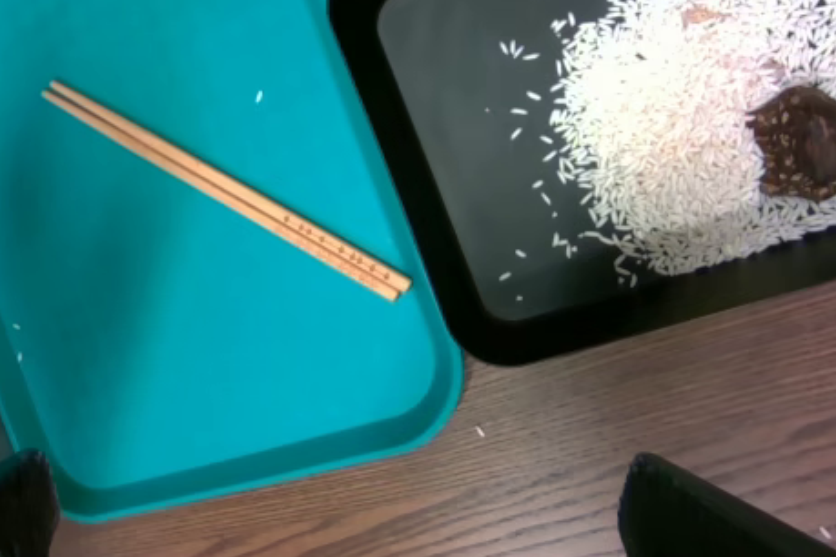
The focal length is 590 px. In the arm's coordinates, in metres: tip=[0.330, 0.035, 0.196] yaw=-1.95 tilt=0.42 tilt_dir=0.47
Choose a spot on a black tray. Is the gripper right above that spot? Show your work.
Black tray: pixel (463, 172)
Spot straight below the gripper: (472, 278)
Offset right in the picture: about -0.006 m
Offset up in the picture: about 0.049 m
Picture right, in the arm's axes = (cos(yaw), sin(yaw)) = (cos(-1.95), sin(-1.95)) = (-0.370, -0.929)
Picture up, in the arm's axes = (-sin(yaw), cos(yaw)) = (0.929, -0.370)
Move = offset right * picture right + offset up * picture up = -0.006 * (-0.370, -0.929) + 0.049 * (0.929, -0.370) = (0.048, -0.013) m
Target = tip + move = (0.330, 0.035) + (0.048, -0.013) = (0.378, 0.022) m
Distance to move = sqrt(0.048^2 + (-0.013)^2) = 0.050 m
Lined up (within 0.02 m)? 0.050 >= 0.02, so no
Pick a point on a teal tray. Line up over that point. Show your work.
Teal tray: pixel (221, 375)
Spot straight below the gripper: (472, 278)
Offset right in the picture: about -0.139 m
Offset up in the picture: about -0.067 m
Picture right, in the arm's axes = (cos(yaw), sin(yaw)) = (cos(-1.95), sin(-1.95)) = (-0.370, -0.929)
Picture up, in the arm's axes = (-sin(yaw), cos(yaw)) = (0.929, -0.370)
Move = offset right * picture right + offset up * picture up = -0.139 * (-0.370, -0.929) + (-0.067) * (0.929, -0.370) = (-0.011, 0.154) m
Target = tip + move = (0.330, 0.035) + (-0.011, 0.154) = (0.319, 0.189) m
Distance to move = sqrt((-0.011)^2 + 0.154^2) = 0.154 m
Lined up to begin with (within 0.02 m)? 0.154 >= 0.02, so no
